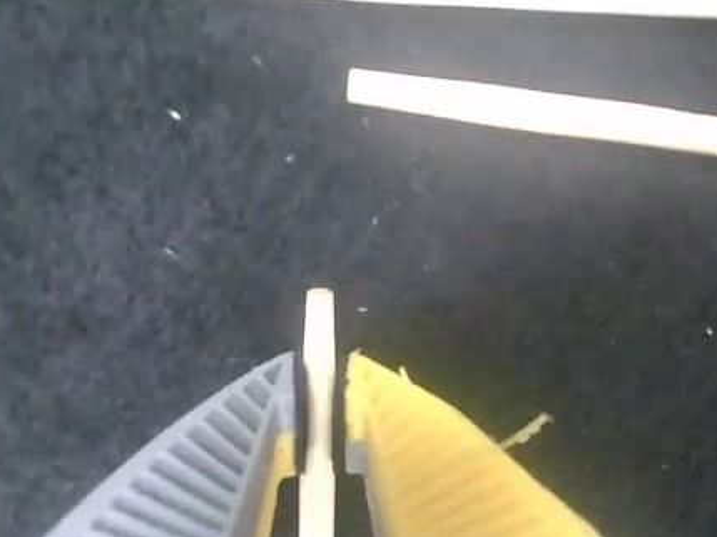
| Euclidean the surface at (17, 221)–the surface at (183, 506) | 0.050 meters |
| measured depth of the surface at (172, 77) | 0.110 meters |
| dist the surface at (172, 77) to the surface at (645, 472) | 0.103 meters |
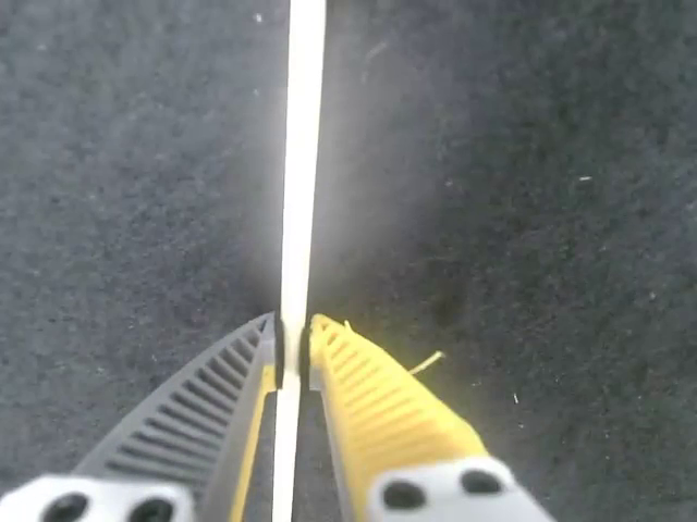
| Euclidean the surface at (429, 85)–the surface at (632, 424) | 0.113 meters |
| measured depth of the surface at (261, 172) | 0.110 meters |
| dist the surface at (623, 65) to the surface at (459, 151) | 0.034 meters |
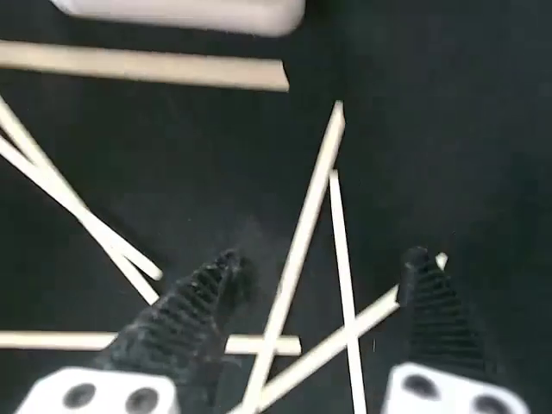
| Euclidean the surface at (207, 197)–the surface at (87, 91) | 0.083 meters |
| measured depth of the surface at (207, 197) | 0.207 meters |
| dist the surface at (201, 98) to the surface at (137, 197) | 0.062 meters |
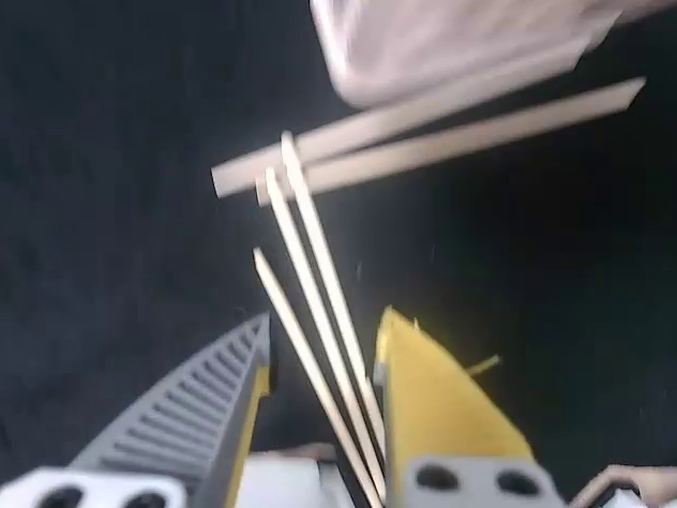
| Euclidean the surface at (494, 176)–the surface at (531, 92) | 0.041 meters |
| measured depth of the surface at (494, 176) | 0.235 meters |
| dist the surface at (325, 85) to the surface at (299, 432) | 0.176 meters |
